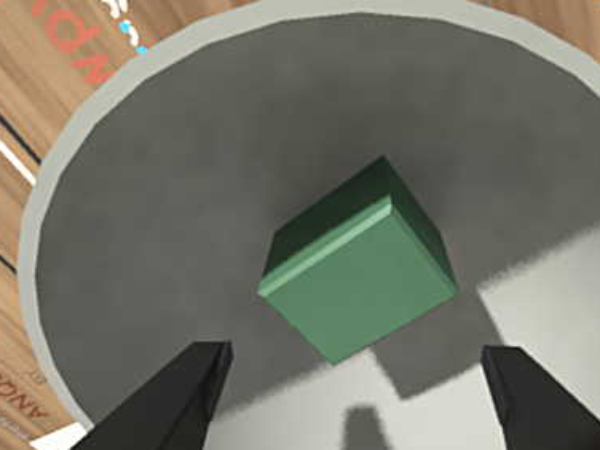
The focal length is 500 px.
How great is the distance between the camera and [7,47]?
0.430 feet

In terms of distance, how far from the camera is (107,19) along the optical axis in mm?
126

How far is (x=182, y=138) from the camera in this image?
0.367 feet

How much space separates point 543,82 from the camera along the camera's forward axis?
85 millimetres

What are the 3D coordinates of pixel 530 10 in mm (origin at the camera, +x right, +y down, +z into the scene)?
(53, -49, 114)

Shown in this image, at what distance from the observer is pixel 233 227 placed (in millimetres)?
140

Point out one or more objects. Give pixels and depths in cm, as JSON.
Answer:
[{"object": "block", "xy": [358, 265], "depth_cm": 10.6}, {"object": "bowl", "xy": [284, 131], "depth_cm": 12.5}]

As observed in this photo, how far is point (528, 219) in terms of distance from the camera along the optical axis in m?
0.122

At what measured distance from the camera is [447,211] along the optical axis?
0.437 feet

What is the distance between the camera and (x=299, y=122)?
4.83 inches
